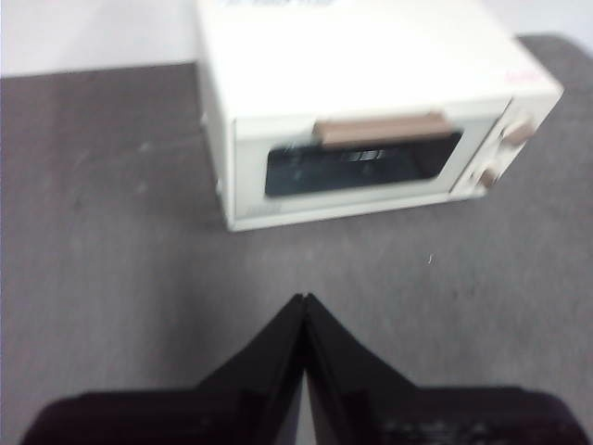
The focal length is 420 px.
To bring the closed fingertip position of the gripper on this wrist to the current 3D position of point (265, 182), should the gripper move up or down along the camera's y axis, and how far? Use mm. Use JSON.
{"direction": "up", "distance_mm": 73}

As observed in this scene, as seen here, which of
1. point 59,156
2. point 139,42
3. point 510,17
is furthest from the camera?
point 510,17

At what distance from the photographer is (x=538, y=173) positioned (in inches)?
26.19

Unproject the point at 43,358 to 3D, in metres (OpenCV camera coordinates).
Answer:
(-0.252, 0.131, 0.409)

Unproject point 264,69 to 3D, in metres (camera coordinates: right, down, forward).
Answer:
(-0.038, -0.148, 0.407)

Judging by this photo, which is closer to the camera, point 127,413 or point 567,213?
point 127,413

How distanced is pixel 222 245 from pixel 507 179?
0.44m

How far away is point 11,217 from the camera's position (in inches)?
19.37

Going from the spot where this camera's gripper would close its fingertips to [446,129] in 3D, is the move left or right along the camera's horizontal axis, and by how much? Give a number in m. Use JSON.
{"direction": "right", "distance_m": 0.138}

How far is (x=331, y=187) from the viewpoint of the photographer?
0.49m

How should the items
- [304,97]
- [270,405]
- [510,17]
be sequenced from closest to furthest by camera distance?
[270,405] → [304,97] → [510,17]

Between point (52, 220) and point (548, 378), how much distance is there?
1.954 feet

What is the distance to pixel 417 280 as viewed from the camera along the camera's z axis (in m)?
0.52

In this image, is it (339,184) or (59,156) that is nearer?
(339,184)

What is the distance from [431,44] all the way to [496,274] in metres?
0.29

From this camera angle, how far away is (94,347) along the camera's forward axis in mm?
422

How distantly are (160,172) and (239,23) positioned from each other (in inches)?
8.64

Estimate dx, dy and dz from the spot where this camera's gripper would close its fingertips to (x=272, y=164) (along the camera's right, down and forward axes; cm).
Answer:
(-3.2, -8.9, 30.3)

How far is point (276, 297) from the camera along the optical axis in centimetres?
48.1

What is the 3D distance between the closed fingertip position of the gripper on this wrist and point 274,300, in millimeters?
361

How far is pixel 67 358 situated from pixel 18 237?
0.531 feet

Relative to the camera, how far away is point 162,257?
0.49 meters

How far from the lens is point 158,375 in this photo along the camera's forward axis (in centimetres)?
41.5

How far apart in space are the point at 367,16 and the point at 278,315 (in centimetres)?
47.2

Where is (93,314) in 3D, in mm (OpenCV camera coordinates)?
(-219, 95, 440)

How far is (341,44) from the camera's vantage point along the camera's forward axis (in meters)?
0.45

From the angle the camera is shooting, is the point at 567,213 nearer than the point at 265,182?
No
